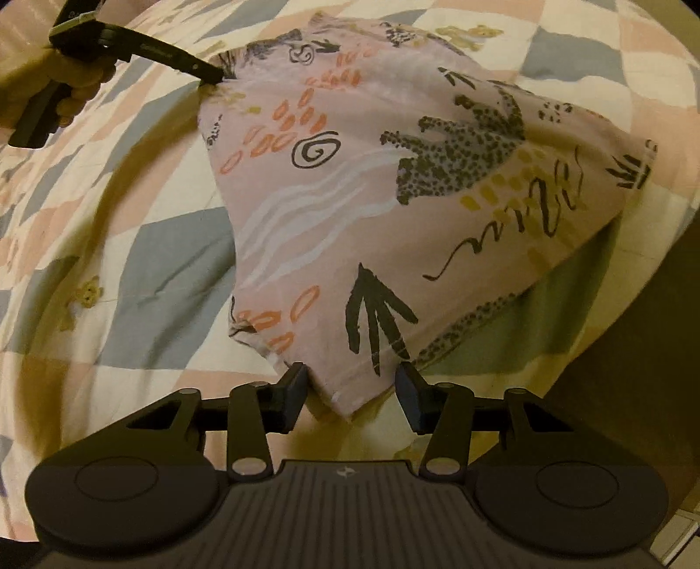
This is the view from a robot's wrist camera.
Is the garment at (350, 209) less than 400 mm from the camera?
yep
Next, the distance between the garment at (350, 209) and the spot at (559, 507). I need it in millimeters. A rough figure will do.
185 mm
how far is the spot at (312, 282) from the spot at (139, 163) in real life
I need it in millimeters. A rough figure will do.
249 mm
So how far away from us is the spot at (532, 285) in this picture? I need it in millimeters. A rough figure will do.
164 mm
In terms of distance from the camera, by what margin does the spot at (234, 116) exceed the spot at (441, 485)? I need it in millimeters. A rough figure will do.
185 mm
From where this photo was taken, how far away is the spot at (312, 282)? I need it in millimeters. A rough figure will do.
189 mm
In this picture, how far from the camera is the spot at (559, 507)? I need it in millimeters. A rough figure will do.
38 mm
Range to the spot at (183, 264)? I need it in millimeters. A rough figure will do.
218 mm
